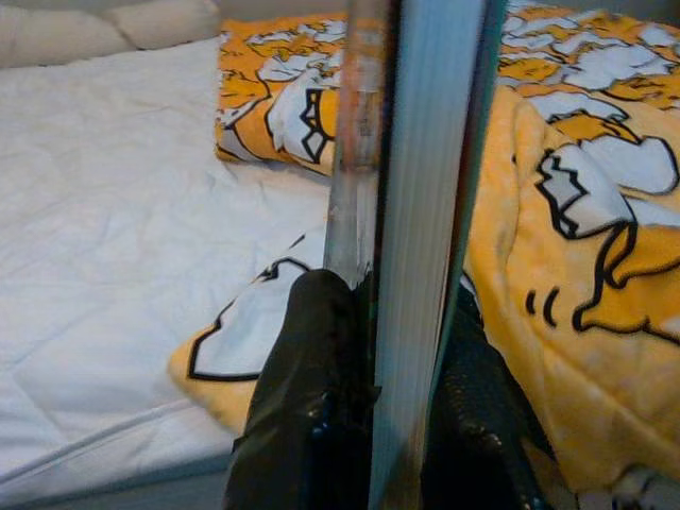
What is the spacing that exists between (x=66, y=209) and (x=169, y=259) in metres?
0.198

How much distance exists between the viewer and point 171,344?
0.340 metres

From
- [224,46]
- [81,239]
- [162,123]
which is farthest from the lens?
[224,46]

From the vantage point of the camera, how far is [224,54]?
97.9 cm

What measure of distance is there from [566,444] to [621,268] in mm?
130

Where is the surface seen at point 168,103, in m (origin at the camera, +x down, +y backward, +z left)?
(-0.270, -0.782, 0.308)

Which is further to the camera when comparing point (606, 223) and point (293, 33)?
point (293, 33)

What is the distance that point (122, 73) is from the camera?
96.6cm

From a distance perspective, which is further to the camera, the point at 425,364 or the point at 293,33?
the point at 293,33

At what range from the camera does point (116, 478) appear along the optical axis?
331mm

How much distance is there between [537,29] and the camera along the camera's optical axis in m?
0.896

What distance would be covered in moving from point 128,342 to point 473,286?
0.276 meters

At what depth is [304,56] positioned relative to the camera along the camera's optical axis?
0.898 meters

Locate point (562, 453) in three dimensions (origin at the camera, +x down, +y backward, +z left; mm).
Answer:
(143, -310, -160)

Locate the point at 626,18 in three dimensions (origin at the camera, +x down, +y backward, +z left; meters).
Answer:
(-0.478, -0.881, -0.584)

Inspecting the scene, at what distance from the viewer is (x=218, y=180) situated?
1.732ft

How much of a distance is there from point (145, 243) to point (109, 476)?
0.700ft

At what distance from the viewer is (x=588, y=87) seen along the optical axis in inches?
24.03

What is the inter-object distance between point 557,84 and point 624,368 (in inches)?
19.50

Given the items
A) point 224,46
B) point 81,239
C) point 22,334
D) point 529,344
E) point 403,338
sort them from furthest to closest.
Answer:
1. point 224,46
2. point 81,239
3. point 22,334
4. point 529,344
5. point 403,338

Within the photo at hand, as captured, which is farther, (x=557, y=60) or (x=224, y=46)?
(x=224, y=46)

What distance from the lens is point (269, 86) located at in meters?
0.766

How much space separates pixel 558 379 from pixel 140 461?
12.00 inches
